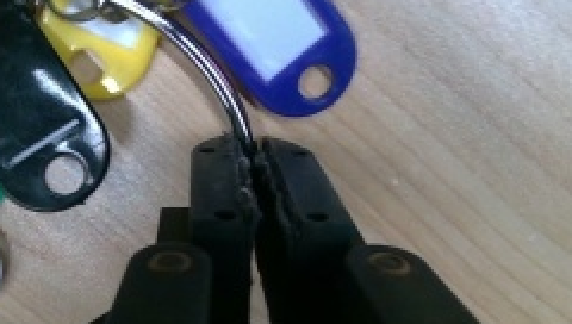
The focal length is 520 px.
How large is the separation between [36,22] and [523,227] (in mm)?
107

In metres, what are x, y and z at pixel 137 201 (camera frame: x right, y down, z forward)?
(-0.031, 0.008, 0.105)

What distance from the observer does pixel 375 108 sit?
0.107m

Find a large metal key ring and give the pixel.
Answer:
(201, 58)

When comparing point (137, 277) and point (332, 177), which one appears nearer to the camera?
point (137, 277)

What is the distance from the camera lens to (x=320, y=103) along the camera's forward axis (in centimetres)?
10.4

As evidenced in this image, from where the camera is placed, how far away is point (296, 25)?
3.79 inches

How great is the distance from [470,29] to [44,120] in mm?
82

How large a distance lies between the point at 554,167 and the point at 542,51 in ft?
0.081

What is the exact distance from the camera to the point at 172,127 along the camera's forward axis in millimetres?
102

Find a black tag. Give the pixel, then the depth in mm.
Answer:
(13,98), 87 mm

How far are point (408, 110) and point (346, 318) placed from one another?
49 mm

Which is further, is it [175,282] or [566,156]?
[566,156]

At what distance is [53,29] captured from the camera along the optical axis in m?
0.092

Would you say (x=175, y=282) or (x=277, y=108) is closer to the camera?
(x=175, y=282)

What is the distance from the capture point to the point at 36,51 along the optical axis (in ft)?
0.285

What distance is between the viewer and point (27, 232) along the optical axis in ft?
0.341

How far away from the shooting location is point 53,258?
10.6 centimetres

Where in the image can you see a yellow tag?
(98, 46)

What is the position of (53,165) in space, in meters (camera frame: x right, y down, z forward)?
(-0.042, 0.001, 0.090)
